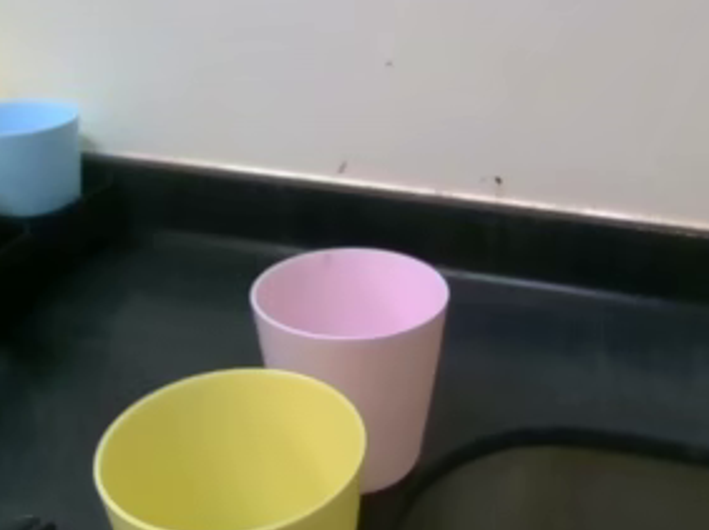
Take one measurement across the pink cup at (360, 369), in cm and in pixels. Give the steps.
Actual span ≈ 6.7 cm
Edges: (263, 352), (433, 382)
Span in the image = √((433 - 263)² + (382 - 352)²) = 173 px
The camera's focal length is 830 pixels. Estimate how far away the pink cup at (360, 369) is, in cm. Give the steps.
Depth = focal length × actual span / span in the image = 830 × 6.7 / 173 = 32.1 cm
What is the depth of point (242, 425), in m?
0.267
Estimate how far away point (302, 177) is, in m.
0.511
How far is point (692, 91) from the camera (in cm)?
44.9
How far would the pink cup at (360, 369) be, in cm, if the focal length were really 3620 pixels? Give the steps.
Depth = focal length × actual span / span in the image = 3620 × 6.7 / 173 = 140.2 cm
